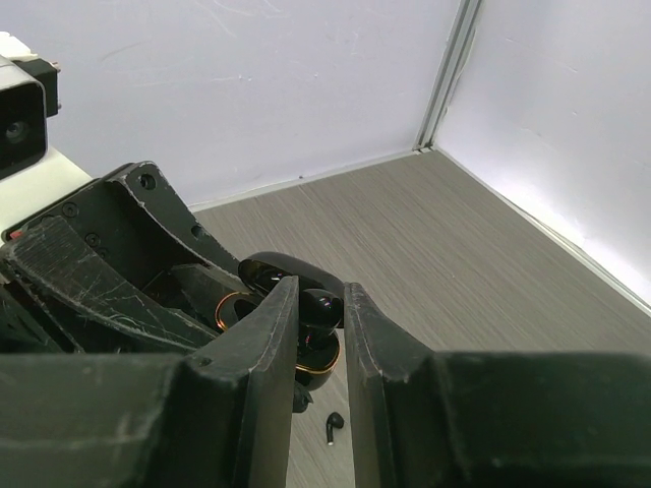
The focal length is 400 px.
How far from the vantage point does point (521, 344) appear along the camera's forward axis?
523 millimetres

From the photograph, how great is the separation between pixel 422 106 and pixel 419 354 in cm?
85.3

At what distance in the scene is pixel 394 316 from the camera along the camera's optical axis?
0.53 meters

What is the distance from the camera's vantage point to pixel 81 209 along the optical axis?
167 millimetres

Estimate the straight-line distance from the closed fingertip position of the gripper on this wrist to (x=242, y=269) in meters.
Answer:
0.04

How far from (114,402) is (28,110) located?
0.16 metres

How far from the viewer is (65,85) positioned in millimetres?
482

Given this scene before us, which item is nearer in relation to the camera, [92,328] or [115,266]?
[92,328]

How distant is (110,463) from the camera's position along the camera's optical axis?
31 millimetres

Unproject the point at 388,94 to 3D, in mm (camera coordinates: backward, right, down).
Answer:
(-771, 118, -290)

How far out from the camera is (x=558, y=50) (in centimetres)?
63.4

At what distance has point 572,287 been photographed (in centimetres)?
61.0

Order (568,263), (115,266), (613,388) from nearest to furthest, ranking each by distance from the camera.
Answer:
(613,388) → (115,266) → (568,263)

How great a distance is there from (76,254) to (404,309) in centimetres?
44.5

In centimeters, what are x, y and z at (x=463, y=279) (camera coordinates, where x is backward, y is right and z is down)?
(-59.2, 20.3, 5.3)

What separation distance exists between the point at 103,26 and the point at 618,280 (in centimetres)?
83.0

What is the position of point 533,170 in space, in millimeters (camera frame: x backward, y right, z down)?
(-732, 382, -136)

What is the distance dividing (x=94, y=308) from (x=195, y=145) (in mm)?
531

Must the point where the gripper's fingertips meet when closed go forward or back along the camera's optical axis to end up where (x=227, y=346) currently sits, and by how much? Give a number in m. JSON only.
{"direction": "back", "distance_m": 0.065}

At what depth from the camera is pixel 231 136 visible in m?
0.65

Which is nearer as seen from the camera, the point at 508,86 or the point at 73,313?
the point at 73,313

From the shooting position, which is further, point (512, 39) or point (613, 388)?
point (512, 39)

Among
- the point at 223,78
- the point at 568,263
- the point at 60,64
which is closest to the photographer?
the point at 60,64

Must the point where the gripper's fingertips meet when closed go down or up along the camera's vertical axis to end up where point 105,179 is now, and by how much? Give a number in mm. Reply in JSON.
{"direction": "up", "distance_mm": 47}

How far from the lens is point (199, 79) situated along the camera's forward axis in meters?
0.56

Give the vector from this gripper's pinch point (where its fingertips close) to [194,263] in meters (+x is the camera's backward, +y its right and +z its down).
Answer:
(-0.035, -0.058, -0.009)

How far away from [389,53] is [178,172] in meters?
0.42
